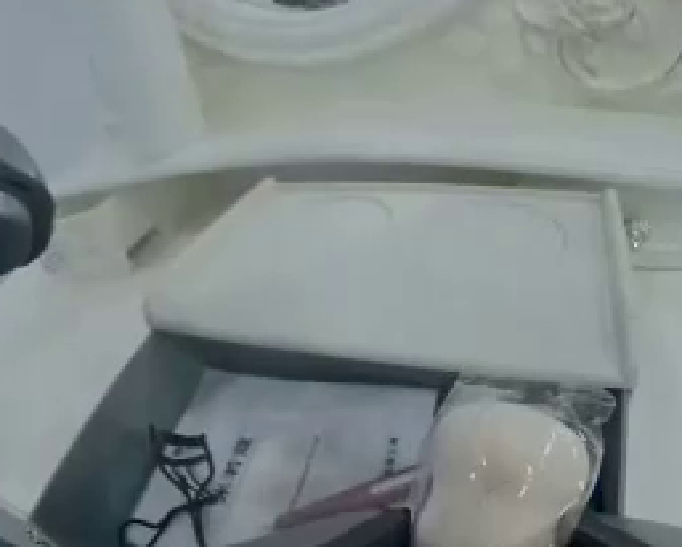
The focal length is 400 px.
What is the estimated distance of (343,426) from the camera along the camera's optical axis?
0.618ft

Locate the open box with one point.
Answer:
[104,447]

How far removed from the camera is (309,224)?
0.841ft

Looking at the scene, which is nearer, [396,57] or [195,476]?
[195,476]

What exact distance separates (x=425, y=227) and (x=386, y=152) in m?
0.09

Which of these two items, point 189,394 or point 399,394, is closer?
point 399,394

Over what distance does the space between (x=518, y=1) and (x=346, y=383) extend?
0.32m

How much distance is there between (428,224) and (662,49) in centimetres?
25.3

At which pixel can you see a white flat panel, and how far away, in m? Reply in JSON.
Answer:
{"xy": [396, 285], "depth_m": 0.190}

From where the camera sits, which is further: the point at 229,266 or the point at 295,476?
the point at 229,266

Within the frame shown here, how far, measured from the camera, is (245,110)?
1.472ft

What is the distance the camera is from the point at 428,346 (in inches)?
6.09

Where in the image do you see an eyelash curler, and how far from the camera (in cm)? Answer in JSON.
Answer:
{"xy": [184, 481], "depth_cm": 20.4}

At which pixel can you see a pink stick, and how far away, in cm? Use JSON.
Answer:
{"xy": [346, 500], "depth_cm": 15.8}

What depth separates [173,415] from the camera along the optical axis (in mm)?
236

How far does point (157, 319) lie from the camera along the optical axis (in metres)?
0.22

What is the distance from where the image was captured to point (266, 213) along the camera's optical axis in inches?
10.91

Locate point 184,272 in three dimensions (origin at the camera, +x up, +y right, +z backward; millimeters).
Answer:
(2, -90, -239)

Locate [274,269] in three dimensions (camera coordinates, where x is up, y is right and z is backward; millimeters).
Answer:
(2, -36, -226)

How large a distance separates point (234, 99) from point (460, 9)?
10.06 inches

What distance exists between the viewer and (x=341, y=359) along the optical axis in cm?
17.7
